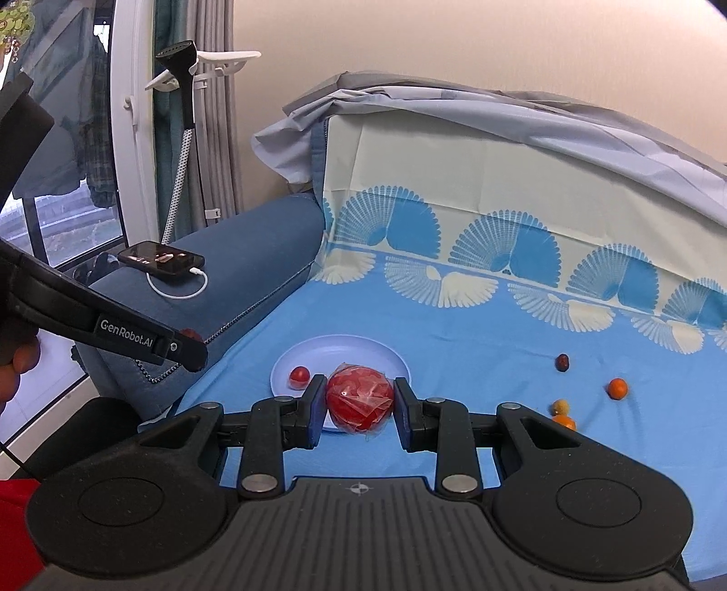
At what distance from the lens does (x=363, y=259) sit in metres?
0.839

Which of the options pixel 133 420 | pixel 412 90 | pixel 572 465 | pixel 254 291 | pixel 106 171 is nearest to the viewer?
pixel 572 465

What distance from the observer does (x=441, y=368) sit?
1.727 feet

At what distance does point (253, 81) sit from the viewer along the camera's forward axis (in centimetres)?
97.1

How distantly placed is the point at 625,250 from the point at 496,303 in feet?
1.223

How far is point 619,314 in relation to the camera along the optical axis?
63.8 cm

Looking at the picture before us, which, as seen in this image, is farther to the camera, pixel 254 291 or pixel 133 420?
pixel 254 291

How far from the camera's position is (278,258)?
67.0 centimetres

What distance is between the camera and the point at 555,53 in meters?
0.615

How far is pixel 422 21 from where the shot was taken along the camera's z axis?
70.7 centimetres

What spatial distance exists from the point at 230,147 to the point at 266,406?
1.227 m

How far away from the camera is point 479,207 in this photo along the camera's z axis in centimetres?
73.7

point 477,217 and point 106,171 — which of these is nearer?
point 477,217

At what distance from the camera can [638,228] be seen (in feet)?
1.968

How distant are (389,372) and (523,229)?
48.4cm

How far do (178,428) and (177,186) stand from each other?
928mm

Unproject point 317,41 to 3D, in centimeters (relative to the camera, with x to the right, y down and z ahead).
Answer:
(-14.0, -83.7, 83.5)

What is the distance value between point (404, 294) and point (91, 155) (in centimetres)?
201.9

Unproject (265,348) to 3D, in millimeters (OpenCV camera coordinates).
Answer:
(-162, 74, 553)

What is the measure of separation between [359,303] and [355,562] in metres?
0.671

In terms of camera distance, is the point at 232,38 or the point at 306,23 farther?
the point at 232,38

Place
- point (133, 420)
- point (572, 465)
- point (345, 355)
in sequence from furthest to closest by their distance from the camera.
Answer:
point (345, 355) > point (133, 420) > point (572, 465)

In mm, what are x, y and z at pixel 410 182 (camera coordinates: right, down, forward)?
(116, -293, 772)
